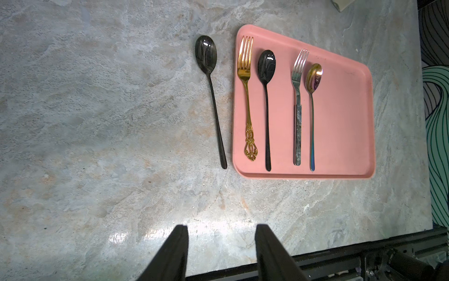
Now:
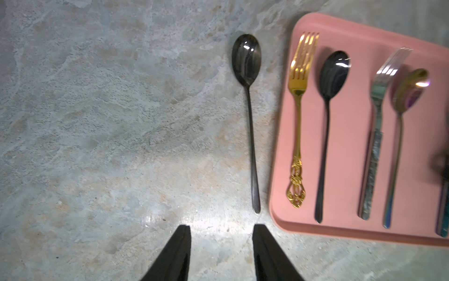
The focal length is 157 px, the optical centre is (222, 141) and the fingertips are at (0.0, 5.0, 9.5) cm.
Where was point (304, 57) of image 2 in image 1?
[246, 53]
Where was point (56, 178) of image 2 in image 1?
[42, 153]
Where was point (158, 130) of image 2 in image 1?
[139, 108]
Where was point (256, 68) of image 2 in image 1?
[214, 60]
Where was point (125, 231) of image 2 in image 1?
[115, 195]
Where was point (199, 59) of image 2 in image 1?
[169, 52]
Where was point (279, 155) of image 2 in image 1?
[236, 124]
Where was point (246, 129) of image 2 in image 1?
[210, 105]
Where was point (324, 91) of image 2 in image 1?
[262, 77]
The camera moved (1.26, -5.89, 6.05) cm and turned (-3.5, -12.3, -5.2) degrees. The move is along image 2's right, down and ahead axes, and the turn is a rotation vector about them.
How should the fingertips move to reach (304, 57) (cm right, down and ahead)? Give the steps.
In image 1: (246, 53)
Lens distortion: small, but non-square pixels can throw off triangulation
Depth by eye ≈ 20.5 cm
Right of the camera ≈ 10.7 cm
Down from the camera ≈ -10.3 cm
From the fingertips = (right, down, depth) - fingertips = (10.7, -10.3, 20.5) - (0.0, 5.0, 9.5) = (10.7, -15.3, 11.0) cm
Would closing now pinch that exact spot? no
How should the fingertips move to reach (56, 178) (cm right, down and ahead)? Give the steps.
In image 1: (42, 153)
Lens distortion: small
Without the rotation = (42, 153) rotated by (3.5, 12.3, 5.2) degrees = (105, 130)
Shift in x = 105 - 56 = 49 px
Pixels from centre = 105 - 222 = -117 px
Depth = (focal length * move right - pixels from centre * move ahead) / shift = (157 * 1.26 - (-117) * 6.05) / 49 = (197.82 - (-707.85)) / 49 = 905.67 / 49 = 18.5 cm
Right of the camera ≈ -19.6 cm
Down from the camera ≈ 4.0 cm
From the fingertips = (right, down, depth) - fingertips = (-19.6, 4.0, 18.5) - (0.0, 5.0, 9.5) = (-19.6, -1.0, 9.0) cm
Would closing now pinch that exact spot? no
